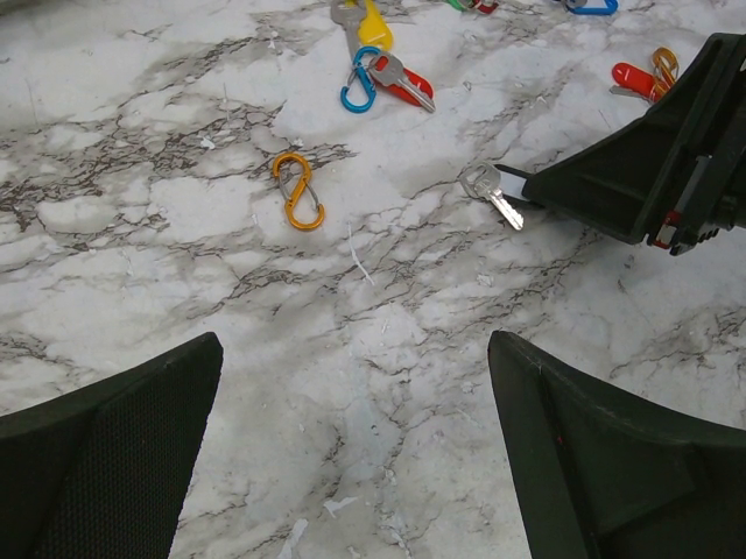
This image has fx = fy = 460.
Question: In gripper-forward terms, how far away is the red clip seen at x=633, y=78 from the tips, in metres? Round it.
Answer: Estimated 0.27 metres.

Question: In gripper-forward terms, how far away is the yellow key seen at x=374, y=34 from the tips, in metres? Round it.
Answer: Estimated 0.26 metres.

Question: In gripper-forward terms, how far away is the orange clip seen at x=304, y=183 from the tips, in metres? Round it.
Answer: Estimated 0.15 metres.

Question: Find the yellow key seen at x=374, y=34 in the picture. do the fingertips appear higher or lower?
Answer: In the picture, the fingertips appear lower than the yellow key seen at x=374, y=34.

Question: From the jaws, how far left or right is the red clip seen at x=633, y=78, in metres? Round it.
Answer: 0.21 metres to the right to line up with the red clip seen at x=633, y=78.

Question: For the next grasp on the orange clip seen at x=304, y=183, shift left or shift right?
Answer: Hmm, left.

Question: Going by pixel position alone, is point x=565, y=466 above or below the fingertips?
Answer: In the picture, point x=565, y=466 is below the fingertips.

